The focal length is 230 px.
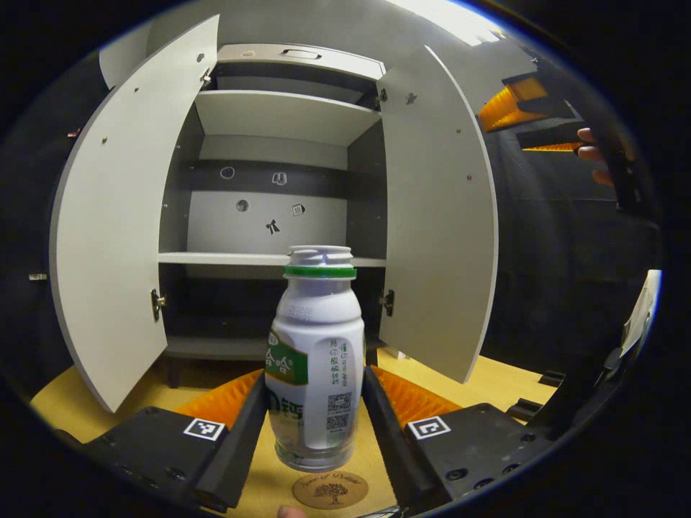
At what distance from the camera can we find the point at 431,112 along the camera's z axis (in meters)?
0.328

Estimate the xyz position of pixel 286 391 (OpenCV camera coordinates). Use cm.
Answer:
(-2.8, 7.8, 9.8)

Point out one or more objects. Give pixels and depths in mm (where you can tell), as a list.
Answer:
- cabinet (280, 180): 661 mm
- round coaster (329, 489)
- table (72, 403)
- bottle (314, 360): 97 mm

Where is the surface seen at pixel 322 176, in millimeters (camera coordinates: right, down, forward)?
(-71, -312, 719)

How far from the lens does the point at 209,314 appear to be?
20.58 inches

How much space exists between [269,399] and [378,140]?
2.141 feet

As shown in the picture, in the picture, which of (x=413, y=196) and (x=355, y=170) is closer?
(x=413, y=196)

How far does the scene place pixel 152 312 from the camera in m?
0.275

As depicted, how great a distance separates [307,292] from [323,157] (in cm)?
74.0

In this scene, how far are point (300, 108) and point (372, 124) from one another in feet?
0.705

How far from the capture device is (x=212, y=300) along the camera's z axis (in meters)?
0.559

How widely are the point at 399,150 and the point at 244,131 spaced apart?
0.496 metres

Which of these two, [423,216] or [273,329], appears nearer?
[273,329]

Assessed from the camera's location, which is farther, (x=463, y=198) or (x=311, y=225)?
(x=311, y=225)

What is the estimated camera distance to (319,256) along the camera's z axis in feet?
0.347

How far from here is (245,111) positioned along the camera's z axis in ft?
1.513

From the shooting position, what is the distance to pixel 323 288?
0.347 ft

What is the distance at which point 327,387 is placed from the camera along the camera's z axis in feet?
0.324
